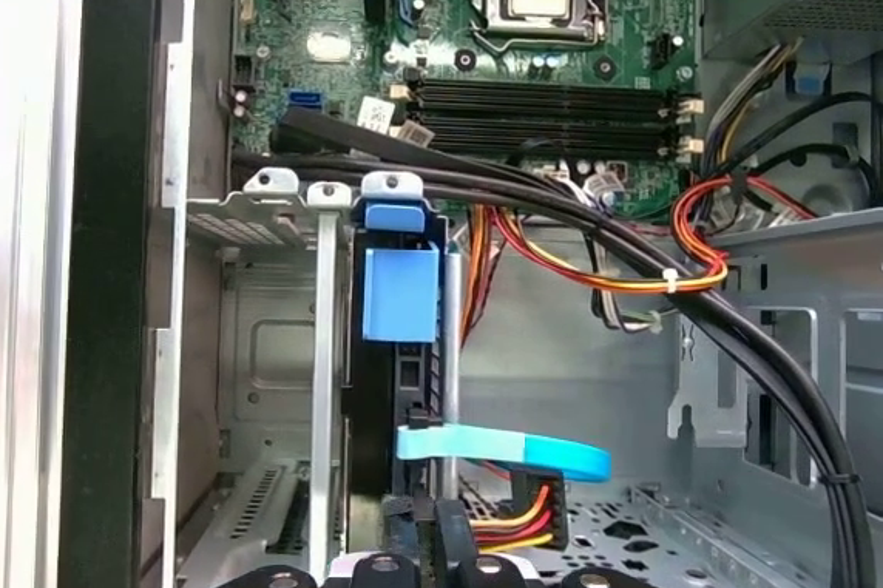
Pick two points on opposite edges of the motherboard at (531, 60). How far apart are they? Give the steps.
Physical size: about 24.4 cm
Endpoints: (235, 60), (695, 60)
Size in pixels = 695 - 235 = 460 px
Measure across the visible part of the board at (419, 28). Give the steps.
Physical size: about 24.2 cm
Endpoints: (240, 28), (693, 28)
Size in pixels = 693 - 240 = 453 px
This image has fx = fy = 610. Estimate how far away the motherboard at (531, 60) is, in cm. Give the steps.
Depth = focal length * physical size / size in pixels = 610 * 24.4 / 460 = 32.4 cm
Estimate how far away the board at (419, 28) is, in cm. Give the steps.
Depth = focal length * physical size / size in pixels = 610 * 24.2 / 453 = 32.6 cm
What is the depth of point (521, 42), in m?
0.32
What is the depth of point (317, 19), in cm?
31.6
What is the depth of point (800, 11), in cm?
28.1
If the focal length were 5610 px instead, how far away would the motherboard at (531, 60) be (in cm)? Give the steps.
Depth = focal length * physical size / size in pixels = 5610 * 24.4 / 460 = 297.6 cm
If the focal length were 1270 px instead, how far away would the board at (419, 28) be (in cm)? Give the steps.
Depth = focal length * physical size / size in pixels = 1270 * 24.2 / 453 = 67.8 cm
